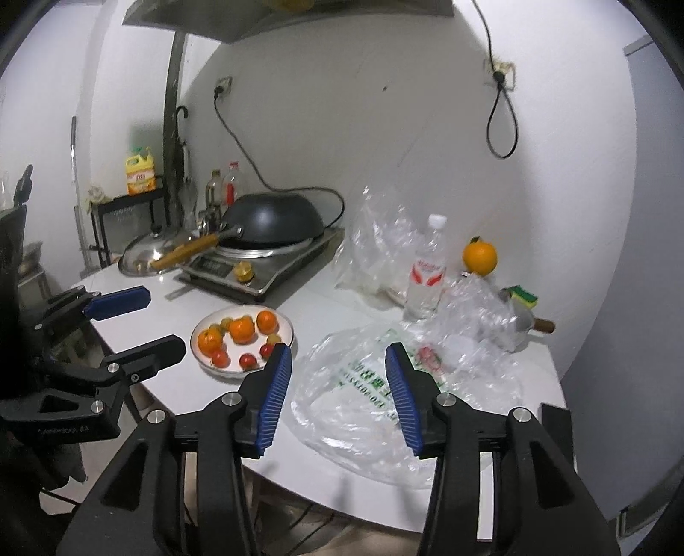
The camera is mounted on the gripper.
* **farther from camera (pixel <280, 361> vs pixel <504, 326>):** pixel <504, 326>
* **pixel <434, 329> range from camera:** 39.3 cm
* **pixel <468, 336> vs pixel <367, 114> nearer camera:** pixel <468, 336>
* **distance between pixel <367, 114> and pixel <280, 361>:** 78.0 cm
* **3D distance between pixel <468, 336> and pixel <434, 329>:** 5.7 cm
* **closest to lens, pixel <261, 317> or pixel <317, 389>:** pixel <317, 389>
* **distance between pixel <317, 389> and pixel <261, 317>:** 16.5 cm
